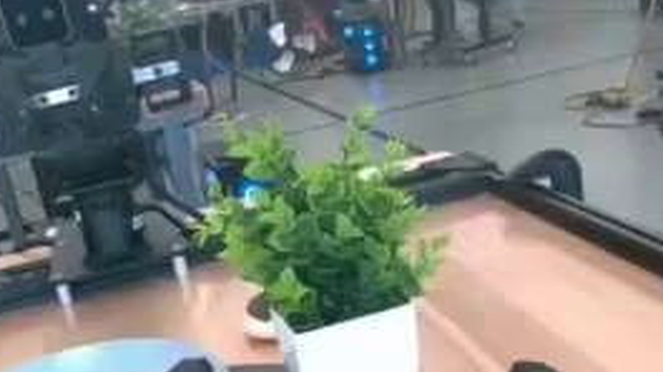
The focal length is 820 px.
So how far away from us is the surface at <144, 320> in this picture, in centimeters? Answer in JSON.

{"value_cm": 64}

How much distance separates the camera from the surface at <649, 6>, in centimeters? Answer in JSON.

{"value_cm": 404}

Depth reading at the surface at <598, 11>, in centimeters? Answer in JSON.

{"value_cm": 409}

